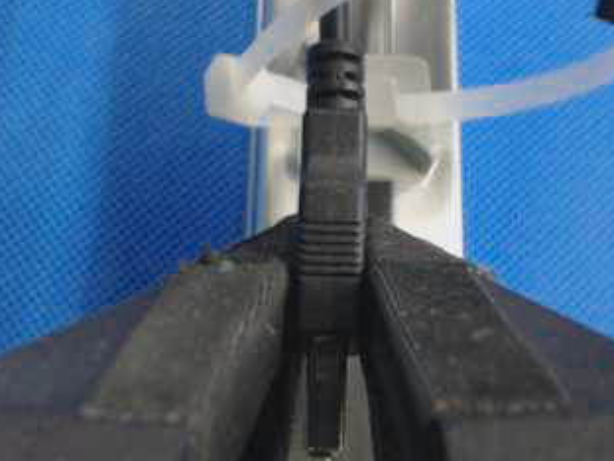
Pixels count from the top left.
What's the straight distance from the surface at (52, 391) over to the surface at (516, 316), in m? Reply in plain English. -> The distance of the surface at (52, 391) from the surface at (516, 316) is about 0.039 m.
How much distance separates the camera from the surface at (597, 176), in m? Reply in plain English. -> The camera is separated from the surface at (597, 176) by 0.214 m.
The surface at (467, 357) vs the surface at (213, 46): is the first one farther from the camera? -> no
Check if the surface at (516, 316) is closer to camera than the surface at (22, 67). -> yes
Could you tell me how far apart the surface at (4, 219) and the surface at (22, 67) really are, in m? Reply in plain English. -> Taking depth into account, the surface at (4, 219) and the surface at (22, 67) are 0.027 m apart.
